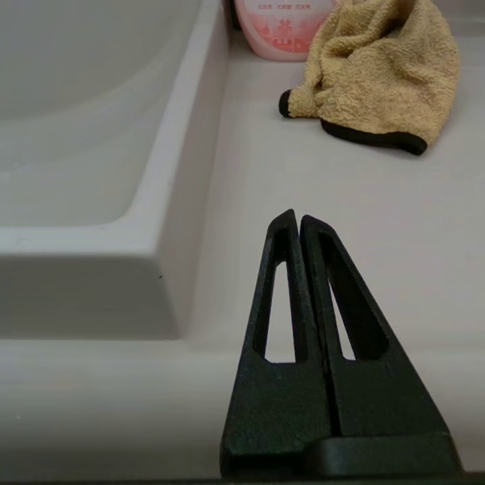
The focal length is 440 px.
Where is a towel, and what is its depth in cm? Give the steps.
Pixel: (378, 86)
Opposite edges: (311, 45), (455, 91)
Apparent span = √((455 - 311)² + (91 - 45)²) = 151 px
True span ≈ 11.9 cm
Depth = focal length × true span / apparent span = 440 × 11.9 / 151 = 34.7 cm
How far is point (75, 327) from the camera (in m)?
0.19
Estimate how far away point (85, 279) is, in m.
0.17
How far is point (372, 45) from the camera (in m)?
0.32
